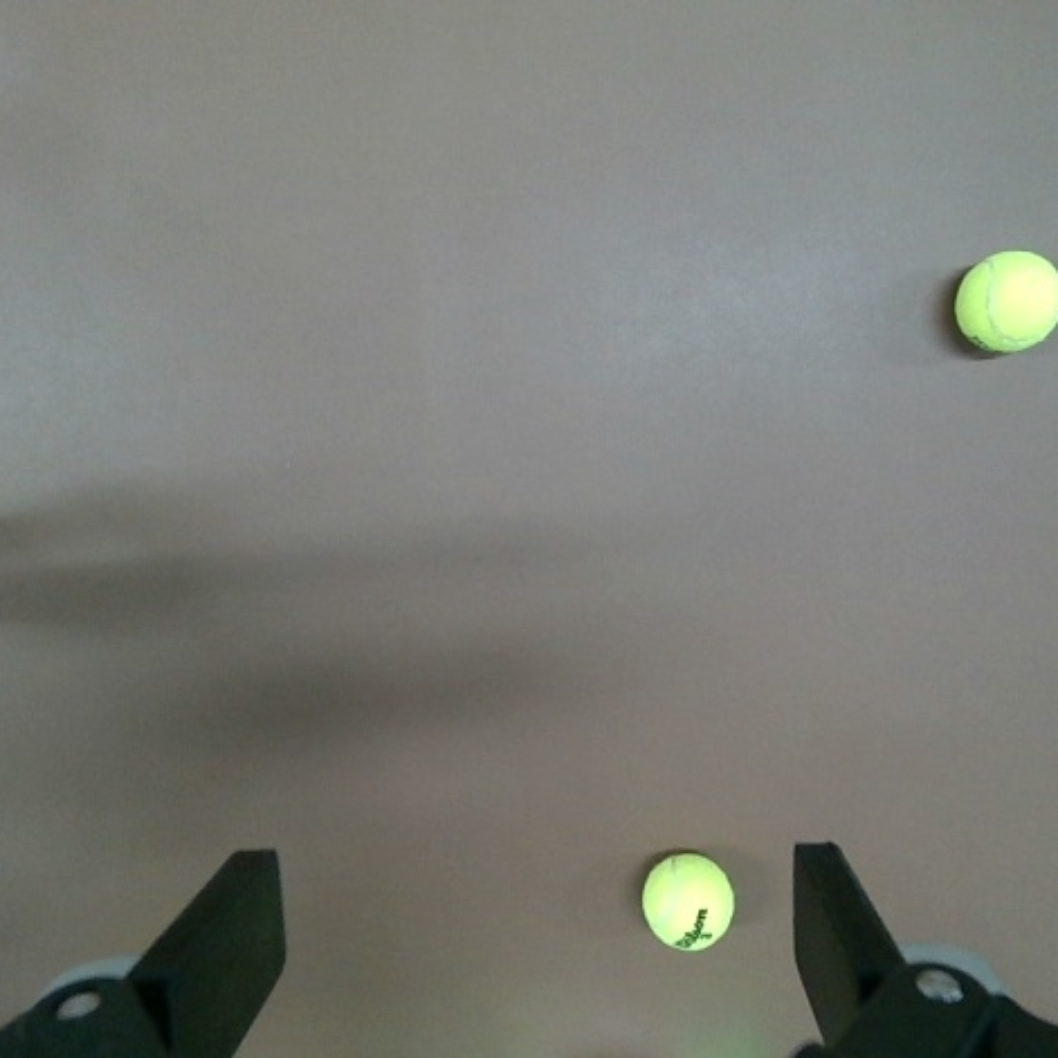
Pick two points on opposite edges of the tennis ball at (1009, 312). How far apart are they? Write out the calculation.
True size: about 6.4 cm
Edges: (1009, 252), (1009, 351)
Size in the image = 351 - 252 = 99 px
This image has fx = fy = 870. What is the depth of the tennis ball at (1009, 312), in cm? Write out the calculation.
Depth = focal length * true size / size in the image = 870 * 6.4 / 99 = 56.2 cm
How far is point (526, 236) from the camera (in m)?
0.61
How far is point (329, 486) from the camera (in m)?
0.64
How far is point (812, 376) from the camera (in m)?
0.63
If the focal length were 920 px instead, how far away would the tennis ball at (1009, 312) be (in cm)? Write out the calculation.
Depth = focal length * true size / size in the image = 920 * 6.4 / 99 = 59.5 cm
